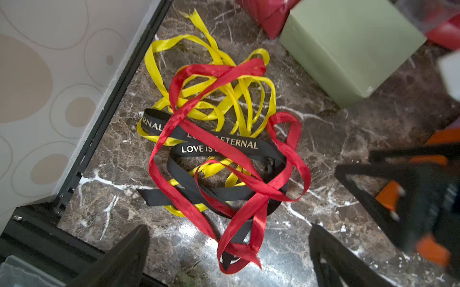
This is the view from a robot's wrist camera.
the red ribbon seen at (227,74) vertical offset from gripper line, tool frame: up: 6.3 centimetres
